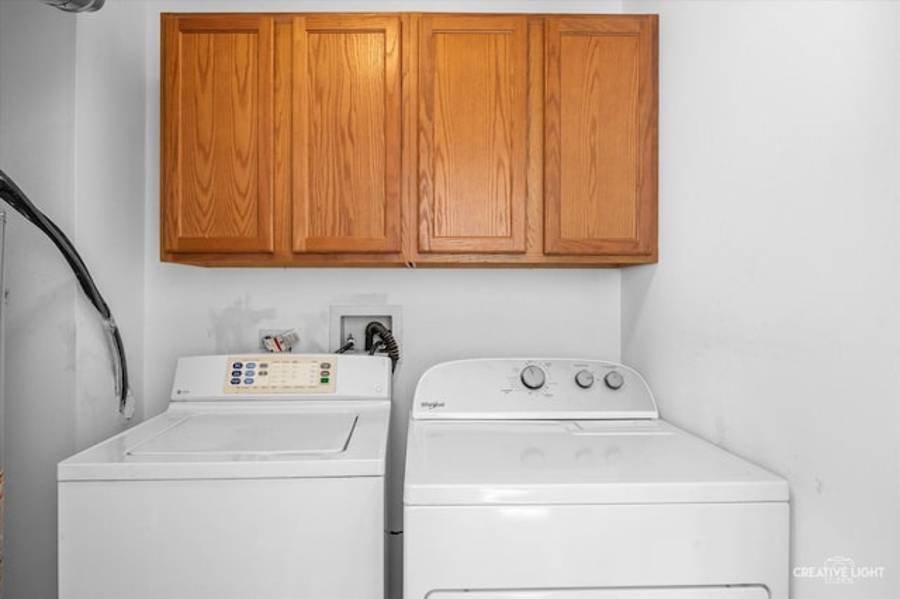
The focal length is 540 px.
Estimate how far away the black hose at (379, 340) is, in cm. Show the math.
Edges: (364, 330), (399, 359)
Actual size ≈ 17.2 cm
Apparent size = √((399 − 364)² + (359 − 330)²) = 45 px
Depth = focal length × actual size / apparent size = 540 × 17.2 / 45 = 206.4 cm
